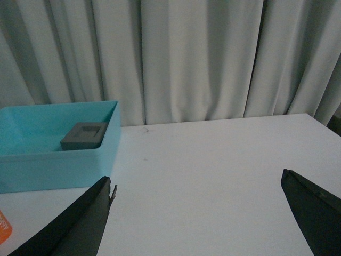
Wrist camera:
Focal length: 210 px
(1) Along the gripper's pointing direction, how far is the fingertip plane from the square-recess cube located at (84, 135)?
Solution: Close to 13.5 inches.
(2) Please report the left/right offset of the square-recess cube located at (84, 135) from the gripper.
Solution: My estimate is 8.3 inches left.
